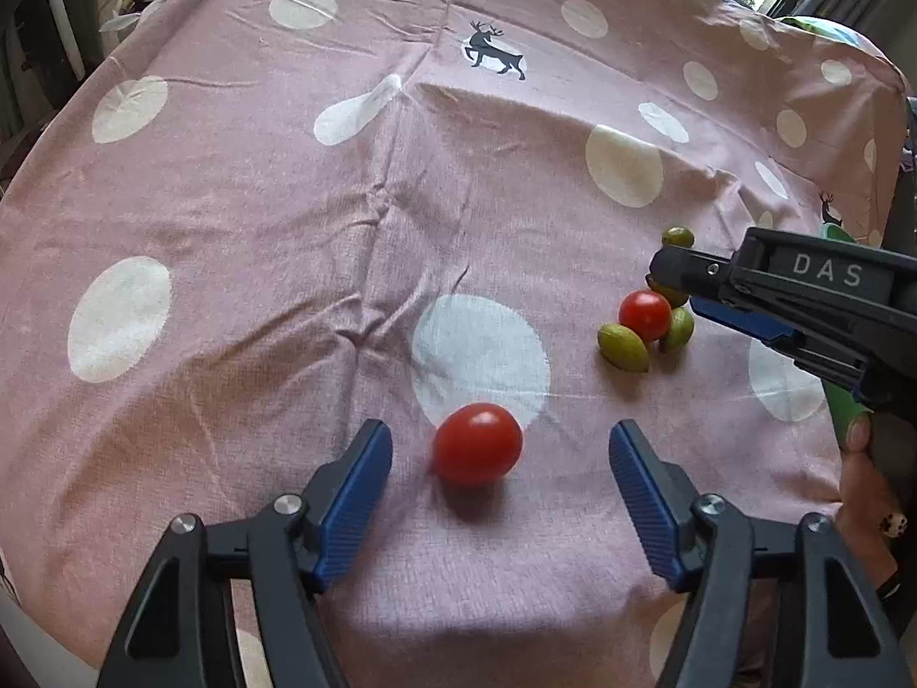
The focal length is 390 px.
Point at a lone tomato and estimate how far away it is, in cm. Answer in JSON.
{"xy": [478, 444], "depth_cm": 12.4}
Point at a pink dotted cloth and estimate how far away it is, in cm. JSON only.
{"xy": [250, 228], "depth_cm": 16.0}
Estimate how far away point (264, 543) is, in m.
0.058
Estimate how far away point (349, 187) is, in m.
0.159
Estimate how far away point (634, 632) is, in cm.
10.2
